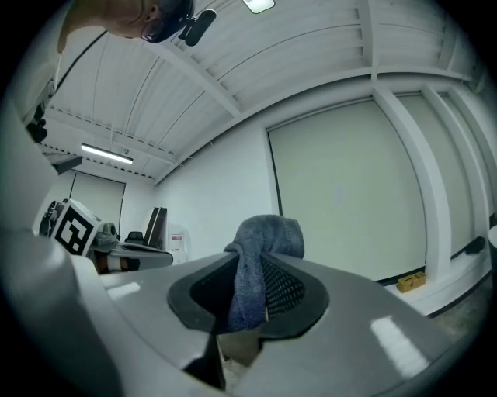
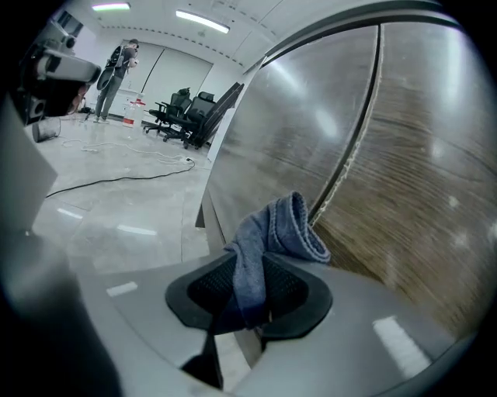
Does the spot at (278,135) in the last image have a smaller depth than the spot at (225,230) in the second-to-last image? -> yes
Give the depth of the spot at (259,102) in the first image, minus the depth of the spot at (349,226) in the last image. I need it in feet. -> 3.7 feet
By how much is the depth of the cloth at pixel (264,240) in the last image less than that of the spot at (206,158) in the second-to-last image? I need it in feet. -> 5.7 feet
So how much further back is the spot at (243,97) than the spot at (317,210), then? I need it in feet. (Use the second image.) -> about 0.7 feet
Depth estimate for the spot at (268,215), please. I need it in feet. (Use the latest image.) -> about 0.4 feet
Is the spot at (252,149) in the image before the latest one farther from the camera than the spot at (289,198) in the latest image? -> yes
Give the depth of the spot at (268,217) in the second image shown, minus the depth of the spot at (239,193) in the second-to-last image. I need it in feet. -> -4.0 feet
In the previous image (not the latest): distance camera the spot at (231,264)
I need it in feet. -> about 0.3 feet
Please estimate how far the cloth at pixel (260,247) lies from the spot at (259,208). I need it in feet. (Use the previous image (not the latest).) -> about 3.5 feet
